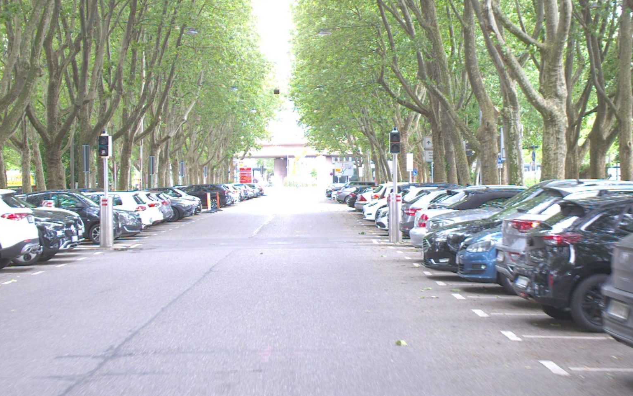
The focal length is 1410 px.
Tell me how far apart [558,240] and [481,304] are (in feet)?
11.1

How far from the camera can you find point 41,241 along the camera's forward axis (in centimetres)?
2715

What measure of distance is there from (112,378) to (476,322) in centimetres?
548

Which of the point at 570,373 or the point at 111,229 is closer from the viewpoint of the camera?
the point at 570,373

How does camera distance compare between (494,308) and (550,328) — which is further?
(494,308)

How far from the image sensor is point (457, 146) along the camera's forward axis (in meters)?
77.0

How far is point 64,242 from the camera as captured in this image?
96.0 feet

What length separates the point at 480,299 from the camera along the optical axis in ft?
60.8

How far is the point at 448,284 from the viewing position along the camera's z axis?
20.9m

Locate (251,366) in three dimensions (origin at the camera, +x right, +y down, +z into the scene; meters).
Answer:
(-0.55, 1.40, 11.80)

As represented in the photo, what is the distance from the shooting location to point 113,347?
13.2 meters

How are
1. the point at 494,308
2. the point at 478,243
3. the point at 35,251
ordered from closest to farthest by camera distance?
the point at 494,308 < the point at 478,243 < the point at 35,251

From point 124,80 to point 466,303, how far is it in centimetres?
6294

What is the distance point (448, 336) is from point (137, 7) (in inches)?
2583

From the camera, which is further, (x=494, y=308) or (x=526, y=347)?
(x=494, y=308)

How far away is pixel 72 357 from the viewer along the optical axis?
1271cm

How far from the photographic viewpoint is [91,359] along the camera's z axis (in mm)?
12550

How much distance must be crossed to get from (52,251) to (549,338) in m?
15.6

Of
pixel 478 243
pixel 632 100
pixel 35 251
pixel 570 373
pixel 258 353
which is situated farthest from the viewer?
pixel 632 100

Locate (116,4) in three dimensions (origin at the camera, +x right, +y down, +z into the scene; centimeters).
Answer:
(-1025, -986, 7248)

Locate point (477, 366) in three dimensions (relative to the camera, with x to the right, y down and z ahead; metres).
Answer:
(1.34, 1.39, 11.72)

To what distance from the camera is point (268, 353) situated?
1282cm

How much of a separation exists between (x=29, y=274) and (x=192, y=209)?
1406 inches
